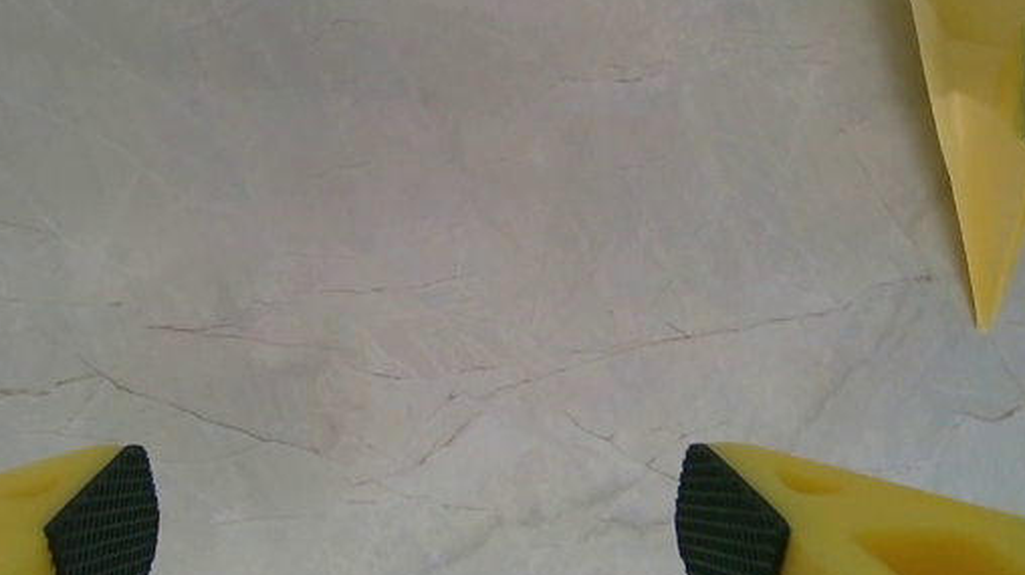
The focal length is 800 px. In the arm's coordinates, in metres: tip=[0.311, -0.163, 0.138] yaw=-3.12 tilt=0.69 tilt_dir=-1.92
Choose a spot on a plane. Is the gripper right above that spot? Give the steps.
Plane: at (975, 3)
Going straight down, the gripper lands at: (280, 402)
Gap right in the image ≈ 0.228 m
Gap up in the image ≈ 0.126 m
Image right, in the arm's axes = (cos(yaw), sin(yaw)) = (cos(-3.12), sin(-3.12)) = (-1.000, -0.022)
Image up, in the arm's axes = (-sin(yaw), cos(yaw)) = (0.022, -1.000)
Move = gap right * image right + gap up * image up = 0.228 * (-1.000, -0.022) + 0.126 * (0.022, -1.000) = (-0.225, -0.131) m
New position = tip + move = (0.311, -0.163) + (-0.225, -0.131) = (0.086, -0.294) m
Length of the move = sqrt((-0.225)^2 + (-0.131)^2) = 0.260 m
Lined up (within 0.02 m)? 0.260 >= 0.02, so no
